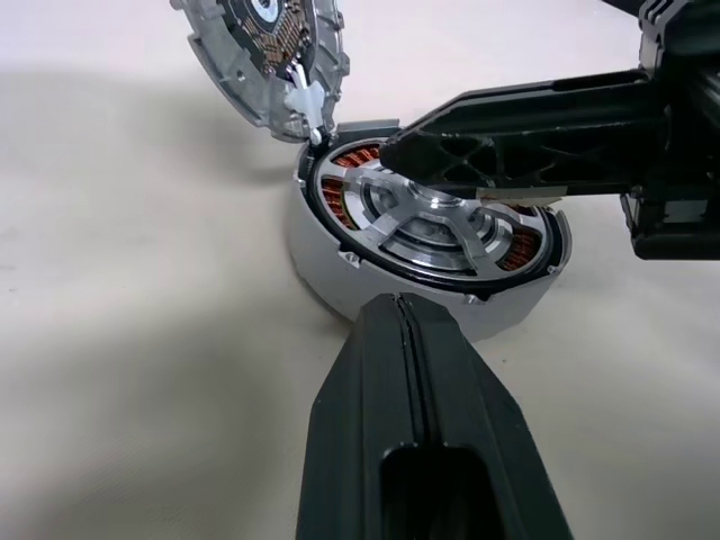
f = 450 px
**distance camera the motor housing at [327, 264]
A rough figure will do. Use a full sentence.**
Seen from the camera, the motor housing at [327, 264] lies at a depth of 5 in.

**Identify the one closer to the camera: the spoked rotor at [433, 231] or the spot at [246, 488]. Use a full sentence.**
In this photo, of the spoked rotor at [433, 231] and the spot at [246, 488], the one closer to the camera is the spot at [246, 488].

**Can you tell how far the spot at [120, 312] is from the camera? A rough figure will do. Use a full sentence.**
The scene depth at the spot at [120, 312] is 5 in.

**Compute the depth of the spot at [228, 421] in camera coordinates. A rough figure will do. Use a full sentence.**
The image puts the spot at [228, 421] at a depth of 4 in.

**Let me know the depth of the spot at [330, 225]. A rough figure will do. Use a full sentence.**
Along the camera's viewing axis, the spot at [330, 225] is 5 in out.

